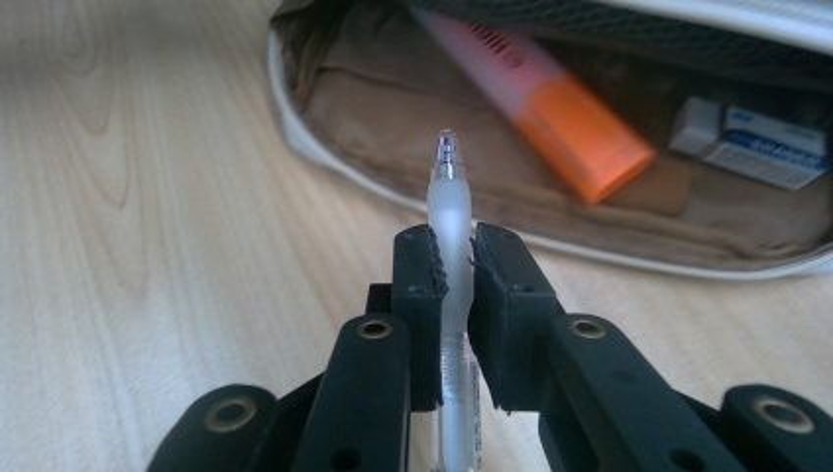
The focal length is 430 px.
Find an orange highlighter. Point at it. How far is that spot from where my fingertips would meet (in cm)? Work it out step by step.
Where the fingertips would meet: pixel (449, 260), depth ≈ 11.2 cm
Orange highlighter: pixel (586, 142), depth ≈ 13.4 cm
Ahead = object depth - fingertip depth = 13.4 - 11.2 = 2.2 cm
Right of the fingertips ≈ 4.5 cm
Down from the fingertips ≈ -3.6 cm
Total distance = √(ahead² + right² + down²) = √(2.2² + 4.5² + (-3.6)²) = 6.2 cm
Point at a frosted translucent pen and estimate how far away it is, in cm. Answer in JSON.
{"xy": [464, 417], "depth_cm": 8.4}
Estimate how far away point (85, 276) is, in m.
0.151
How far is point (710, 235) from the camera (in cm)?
13.8
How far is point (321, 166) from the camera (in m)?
0.166
